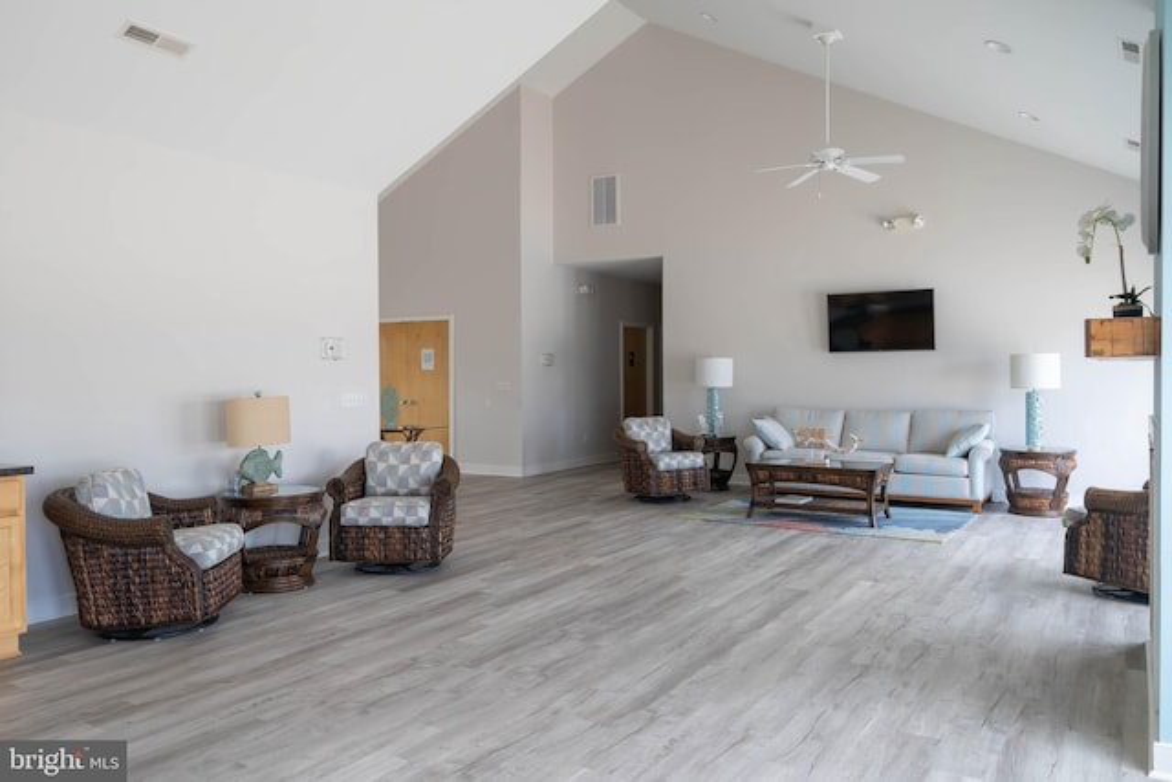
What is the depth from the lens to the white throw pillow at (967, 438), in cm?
765.6
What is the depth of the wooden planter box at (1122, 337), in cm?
276.8
